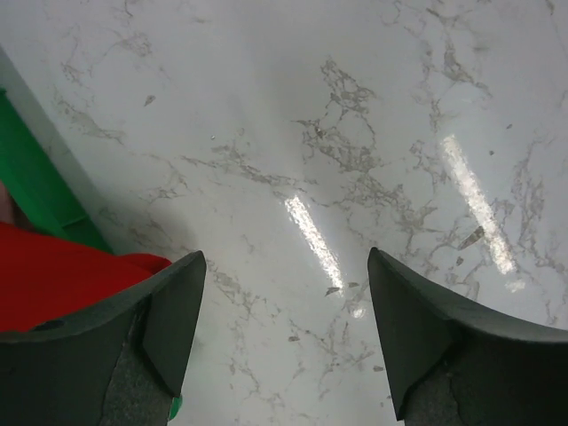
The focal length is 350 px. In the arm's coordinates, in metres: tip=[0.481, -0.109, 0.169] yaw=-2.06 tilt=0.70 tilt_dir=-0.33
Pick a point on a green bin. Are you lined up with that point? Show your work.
Green bin: at (35, 191)
Spot straight below the gripper: (311, 201)
Error right in the image ≈ -0.220 m
Error up in the image ≈ 0.014 m
Image right, in the arm's axes = (cos(yaw), sin(yaw)) = (cos(-2.06), sin(-2.06)) = (-0.470, -0.883)
Image up, in the arm's axes = (-sin(yaw), cos(yaw)) = (0.883, -0.470)
Move = error right × image right + error up × image up = -0.220 × (-0.470, -0.883) + 0.014 × (0.883, -0.470) = (0.116, 0.188) m
Goal = tip + move = (0.481, -0.109) + (0.116, 0.188) = (0.597, 0.079) m
Length of the move = √(0.116² + 0.188²) = 0.221 m
Lined up (within 0.02 m)? 0.221 ≥ 0.02, so no
